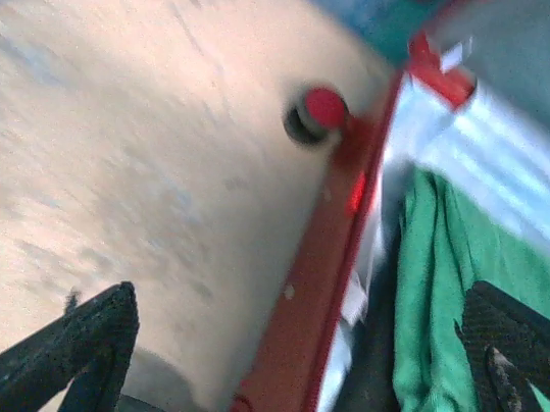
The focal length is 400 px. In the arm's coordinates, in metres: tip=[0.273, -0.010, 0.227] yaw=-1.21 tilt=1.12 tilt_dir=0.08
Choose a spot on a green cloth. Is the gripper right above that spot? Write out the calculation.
Green cloth: at (449, 300)
Going straight down, the gripper lands at: (128, 379)
Offset right in the image ≈ 0.210 m
Offset up in the image ≈ 0.056 m
Image right, in the arm's axes = (cos(yaw), sin(yaw)) = (cos(-1.21), sin(-1.21)) = (0.353, -0.936)
Image up, in the arm's axes = (-sin(yaw), cos(yaw)) = (0.936, 0.353)
Move = offset right × image right + offset up × image up = 0.210 × (0.353, -0.936) + 0.056 × (0.936, 0.353) = (0.127, -0.177) m
New position = tip + move = (0.273, -0.010) + (0.127, -0.177) = (0.400, -0.187) m
Length of the move = √(0.127² + (-0.177)²) = 0.218 m
Lined up (within 0.02 m)? 0.218 ≥ 0.02, so no
